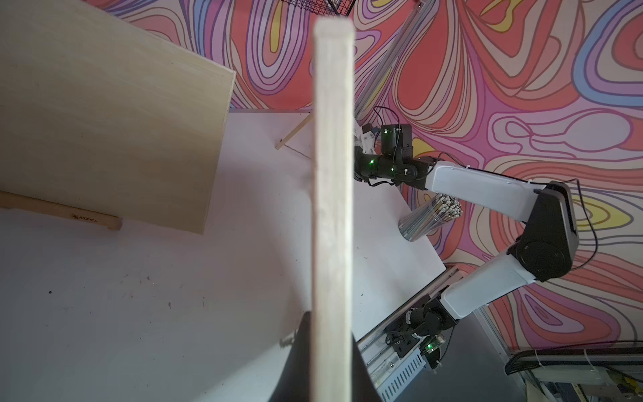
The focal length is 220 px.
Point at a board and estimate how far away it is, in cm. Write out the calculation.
Pixel: (115, 104)
Endpoints: (83, 208), (121, 20)
Size in pixels = √((121 - 83)² + (208 - 20)²) = 192 px
Physical size ≈ 29.5 cm
Depth = focal length × physical size / size in pixels = 220 × 29.5 / 192 = 33.8 cm
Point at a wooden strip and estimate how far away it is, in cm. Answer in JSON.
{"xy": [331, 338], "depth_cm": 5.6}
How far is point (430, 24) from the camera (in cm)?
74.5
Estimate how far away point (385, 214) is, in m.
0.785
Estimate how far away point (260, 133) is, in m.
0.729
